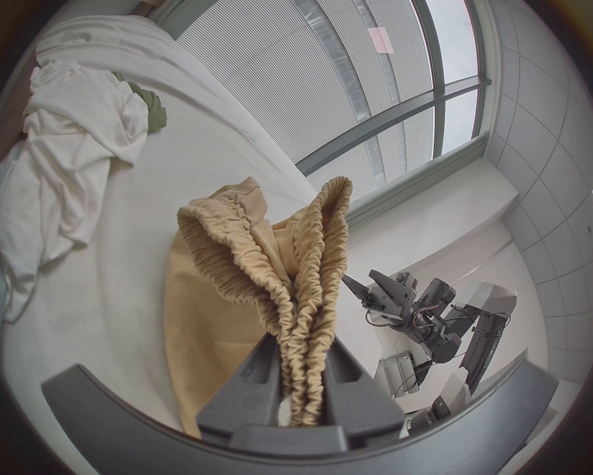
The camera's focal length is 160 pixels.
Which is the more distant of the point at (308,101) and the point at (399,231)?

the point at (399,231)

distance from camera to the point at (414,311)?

0.24 meters

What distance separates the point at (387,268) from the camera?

1.75 meters

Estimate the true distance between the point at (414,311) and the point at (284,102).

1.30 meters

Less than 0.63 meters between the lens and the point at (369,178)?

no

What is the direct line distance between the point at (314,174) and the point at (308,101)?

0.62 meters

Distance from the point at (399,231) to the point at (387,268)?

0.48 meters

